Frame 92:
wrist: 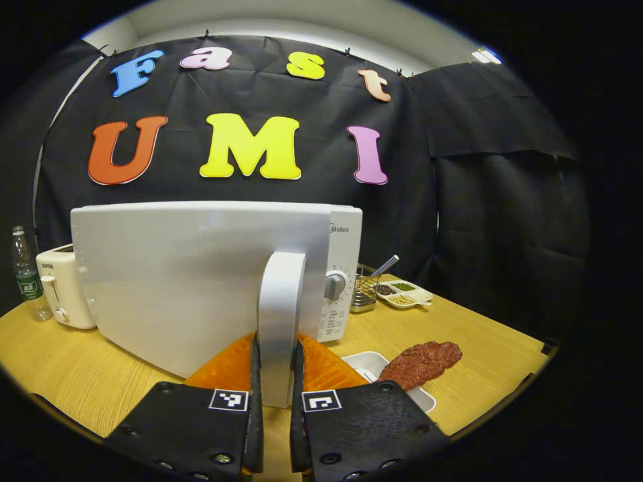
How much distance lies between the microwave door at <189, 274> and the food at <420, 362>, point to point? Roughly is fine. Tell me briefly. About 23 centimeters.
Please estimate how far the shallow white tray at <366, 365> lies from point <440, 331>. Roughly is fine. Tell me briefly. It's about 22 centimeters.
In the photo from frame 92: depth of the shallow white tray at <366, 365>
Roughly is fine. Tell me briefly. I'd say 23 centimeters.
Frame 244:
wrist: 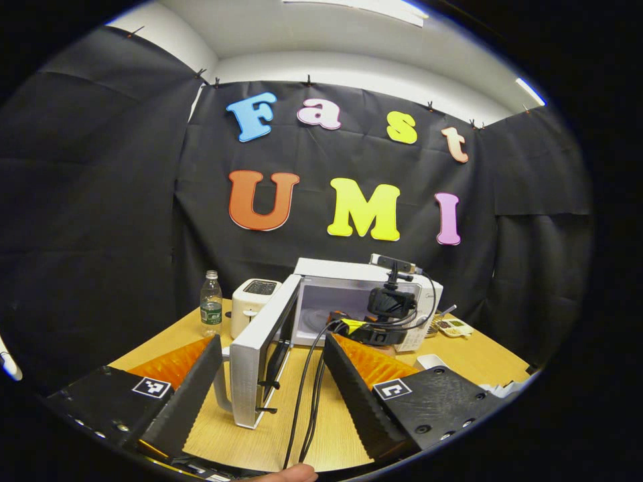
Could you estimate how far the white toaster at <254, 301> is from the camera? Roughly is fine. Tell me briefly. Its depth is about 47 centimeters.
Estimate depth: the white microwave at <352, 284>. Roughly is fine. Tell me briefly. Maybe 48 centimeters.
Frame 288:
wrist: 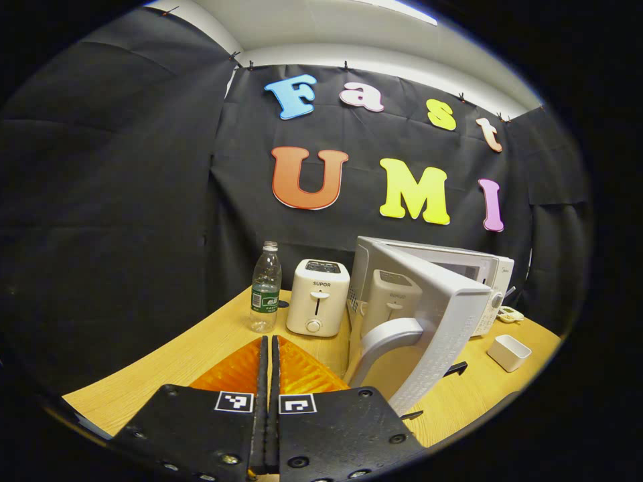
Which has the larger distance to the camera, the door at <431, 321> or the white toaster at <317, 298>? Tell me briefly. My answer is the white toaster.
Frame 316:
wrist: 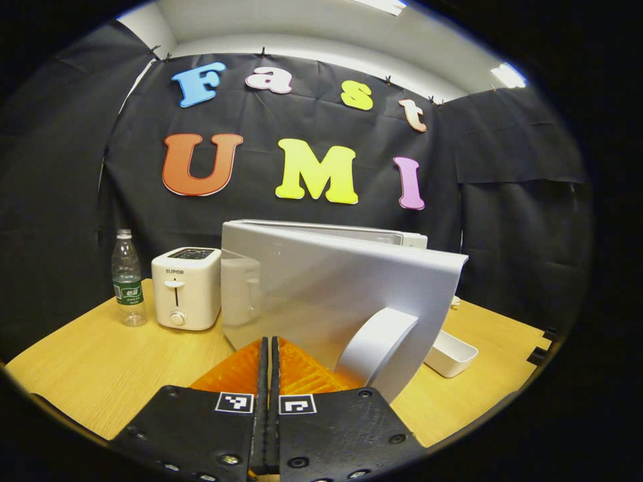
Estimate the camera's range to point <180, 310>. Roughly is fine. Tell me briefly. Estimated at 30 centimeters.
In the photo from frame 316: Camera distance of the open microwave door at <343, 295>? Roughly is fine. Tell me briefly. About 14 centimeters.
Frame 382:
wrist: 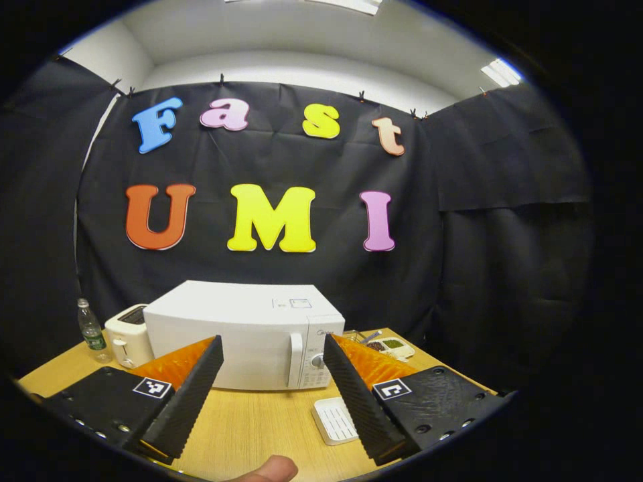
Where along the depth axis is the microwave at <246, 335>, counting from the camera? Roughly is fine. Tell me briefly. Its depth is about 33 centimeters.
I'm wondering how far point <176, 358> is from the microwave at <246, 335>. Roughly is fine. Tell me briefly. 27 centimeters
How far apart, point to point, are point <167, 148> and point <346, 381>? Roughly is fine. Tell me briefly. They're about 97 centimeters apart.
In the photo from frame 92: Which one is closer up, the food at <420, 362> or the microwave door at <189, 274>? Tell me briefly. It's the microwave door.
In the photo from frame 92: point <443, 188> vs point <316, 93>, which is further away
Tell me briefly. That's point <443, 188>.
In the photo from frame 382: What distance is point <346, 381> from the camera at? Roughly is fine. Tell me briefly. The camera is 9 centimeters from point <346, 381>.
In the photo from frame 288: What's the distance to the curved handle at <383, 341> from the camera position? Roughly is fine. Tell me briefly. I'd say 10 centimeters.
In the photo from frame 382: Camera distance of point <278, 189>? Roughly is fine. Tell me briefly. Around 80 centimeters.
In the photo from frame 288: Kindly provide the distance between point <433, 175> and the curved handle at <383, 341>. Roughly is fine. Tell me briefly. Around 94 centimeters.
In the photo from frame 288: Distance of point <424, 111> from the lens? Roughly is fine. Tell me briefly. The depth is 81 centimeters.
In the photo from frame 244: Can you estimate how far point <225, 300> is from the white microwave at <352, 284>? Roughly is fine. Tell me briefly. My estimate is 52 centimeters.
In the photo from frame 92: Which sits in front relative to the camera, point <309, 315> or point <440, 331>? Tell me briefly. Pretty sure it's point <309, 315>.
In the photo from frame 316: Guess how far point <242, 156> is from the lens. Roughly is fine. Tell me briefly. It's 69 centimeters away.
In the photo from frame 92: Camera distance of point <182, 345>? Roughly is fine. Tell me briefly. I'd estimate 12 centimeters.
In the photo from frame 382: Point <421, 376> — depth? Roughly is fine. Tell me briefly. Approximately 7 centimeters.
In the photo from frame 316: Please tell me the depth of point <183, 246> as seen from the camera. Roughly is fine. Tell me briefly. About 61 centimeters from the camera.
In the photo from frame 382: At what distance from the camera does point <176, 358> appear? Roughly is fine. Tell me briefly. 8 centimeters or so.
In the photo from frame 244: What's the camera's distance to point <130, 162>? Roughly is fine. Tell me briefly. Somewhere near 49 centimeters.
